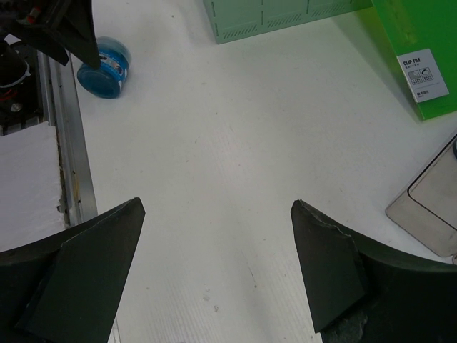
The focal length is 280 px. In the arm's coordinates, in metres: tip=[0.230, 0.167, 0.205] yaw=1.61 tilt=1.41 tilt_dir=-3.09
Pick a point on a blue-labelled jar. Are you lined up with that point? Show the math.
Blue-labelled jar: at (105, 81)
Spot straight below the gripper: (235, 274)
Error right in the picture ≈ -0.195 m
Error up in the picture ≈ 0.274 m
Picture right, in the arm's axes = (cos(yaw), sin(yaw)) = (cos(1.61), sin(1.61)) = (-0.039, 0.999)
Picture up, in the arm's axes = (-sin(yaw), cos(yaw)) = (-0.999, -0.039)
Move = error right × picture right + error up × picture up = -0.195 × (-0.039, 0.999) + 0.274 × (-0.999, -0.039) = (-0.266, -0.205) m
Goal = tip + move = (0.230, 0.167) + (-0.266, -0.205) = (-0.036, -0.038) m
Distance to move = √((-0.266)² + (-0.205)²) = 0.336 m
Lined up (within 0.02 m)? 0.336 ≥ 0.02, so no
